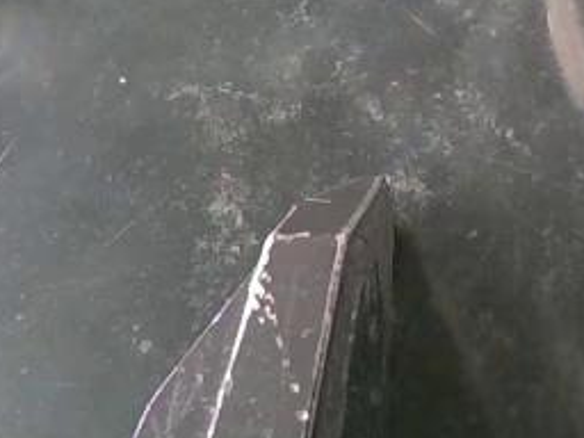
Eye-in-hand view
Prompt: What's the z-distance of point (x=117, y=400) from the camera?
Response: Approximately 11.3 centimeters.

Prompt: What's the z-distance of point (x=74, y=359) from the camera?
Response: Approximately 11.6 centimeters.

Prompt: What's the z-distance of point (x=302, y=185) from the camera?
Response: Approximately 12.0 centimeters.

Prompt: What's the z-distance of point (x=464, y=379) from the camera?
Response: Approximately 10.4 centimeters.

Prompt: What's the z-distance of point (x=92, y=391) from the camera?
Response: Approximately 11.4 centimeters.

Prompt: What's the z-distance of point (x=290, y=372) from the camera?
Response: Approximately 6.8 centimeters.

